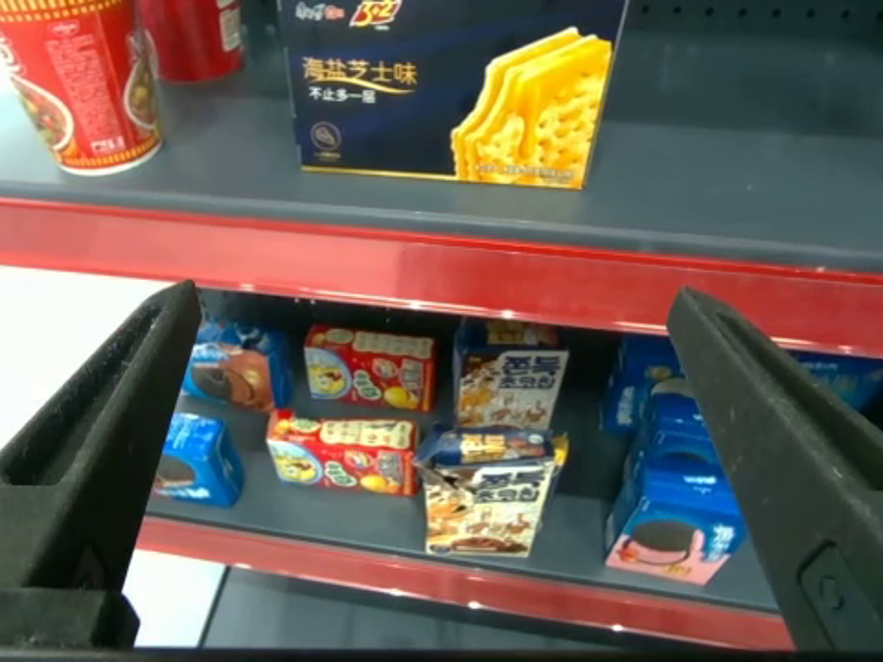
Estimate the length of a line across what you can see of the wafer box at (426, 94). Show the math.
Physical size: about 16.7 cm
Edge pixels: (291, 94), (604, 94)
Size in the image = 604 - 291 = 313 px
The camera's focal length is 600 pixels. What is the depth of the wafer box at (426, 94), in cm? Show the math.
Distance = focal length * physical size / size in the image = 600 * 16.7 / 313 = 32.0 cm
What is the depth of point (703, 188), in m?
0.332
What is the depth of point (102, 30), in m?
0.330
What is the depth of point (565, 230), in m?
0.311
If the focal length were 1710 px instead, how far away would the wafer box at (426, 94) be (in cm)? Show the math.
Distance = focal length * physical size / size in the image = 1710 * 16.7 / 313 = 91.2 cm
